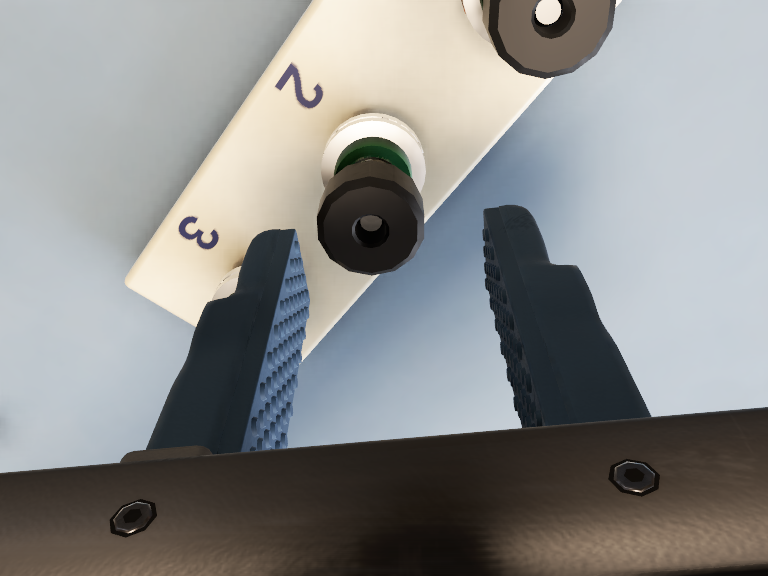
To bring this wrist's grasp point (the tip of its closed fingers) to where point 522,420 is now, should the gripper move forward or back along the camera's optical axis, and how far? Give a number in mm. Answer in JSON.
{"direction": "back", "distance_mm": 48}

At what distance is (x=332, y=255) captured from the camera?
0.20 m

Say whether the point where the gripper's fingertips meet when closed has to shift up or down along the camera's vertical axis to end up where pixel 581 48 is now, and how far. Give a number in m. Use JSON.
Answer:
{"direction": "up", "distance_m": 0.049}

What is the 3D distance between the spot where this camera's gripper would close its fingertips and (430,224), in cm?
13.1

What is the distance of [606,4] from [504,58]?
2.5 centimetres

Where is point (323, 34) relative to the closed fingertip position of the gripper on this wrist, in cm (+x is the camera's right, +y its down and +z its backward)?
(-2.2, -7.7, -7.1)

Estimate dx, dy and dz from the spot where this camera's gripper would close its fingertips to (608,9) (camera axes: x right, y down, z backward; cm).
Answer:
(5.0, -5.7, 0.1)

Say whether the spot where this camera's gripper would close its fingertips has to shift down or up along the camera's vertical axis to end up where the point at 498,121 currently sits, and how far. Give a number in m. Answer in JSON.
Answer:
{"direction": "up", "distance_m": 0.051}

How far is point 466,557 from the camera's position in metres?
0.06

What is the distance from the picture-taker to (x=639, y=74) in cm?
26.1

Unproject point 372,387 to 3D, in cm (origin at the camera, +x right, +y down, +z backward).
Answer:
(-0.5, 4.7, -33.5)

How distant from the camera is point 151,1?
248 mm

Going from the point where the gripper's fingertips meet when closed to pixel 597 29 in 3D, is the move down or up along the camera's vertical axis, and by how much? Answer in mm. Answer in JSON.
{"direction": "up", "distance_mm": 53}

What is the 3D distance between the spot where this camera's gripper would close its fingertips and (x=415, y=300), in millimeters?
148

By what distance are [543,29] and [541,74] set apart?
11mm

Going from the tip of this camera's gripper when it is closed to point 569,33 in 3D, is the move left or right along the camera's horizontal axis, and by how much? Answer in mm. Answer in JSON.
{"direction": "right", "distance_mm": 41}

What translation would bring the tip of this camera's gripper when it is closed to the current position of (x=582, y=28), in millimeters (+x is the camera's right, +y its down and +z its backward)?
(44, -53, -1)

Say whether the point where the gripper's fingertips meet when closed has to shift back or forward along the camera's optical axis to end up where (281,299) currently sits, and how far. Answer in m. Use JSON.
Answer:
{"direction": "back", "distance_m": 0.028}

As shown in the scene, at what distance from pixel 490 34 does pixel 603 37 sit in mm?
27

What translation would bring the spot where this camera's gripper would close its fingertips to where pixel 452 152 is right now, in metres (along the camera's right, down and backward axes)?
(0.023, -0.042, -0.092)
